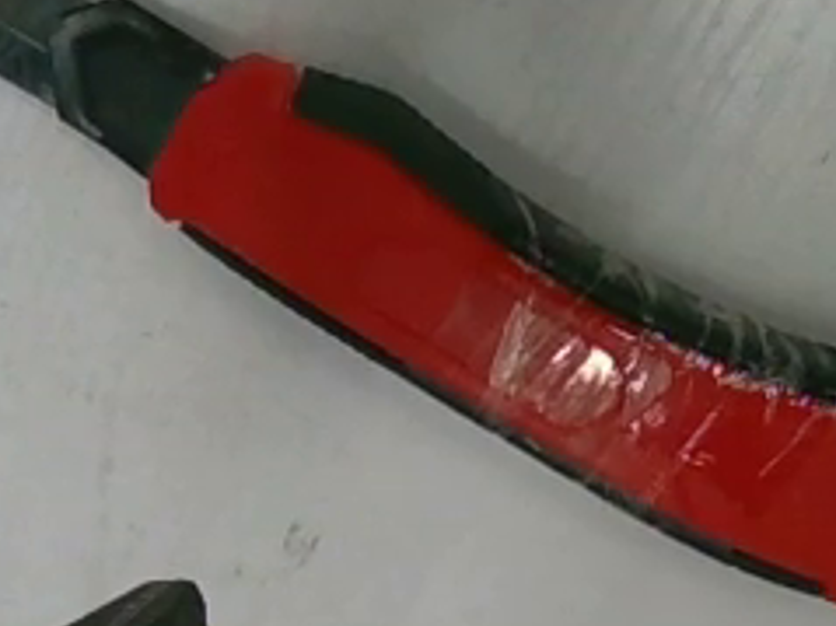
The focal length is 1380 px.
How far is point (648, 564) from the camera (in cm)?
24.7
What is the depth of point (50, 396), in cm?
21.7
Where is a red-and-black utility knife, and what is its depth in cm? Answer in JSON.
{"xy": [778, 452], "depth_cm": 20.6}
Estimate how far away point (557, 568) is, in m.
0.245
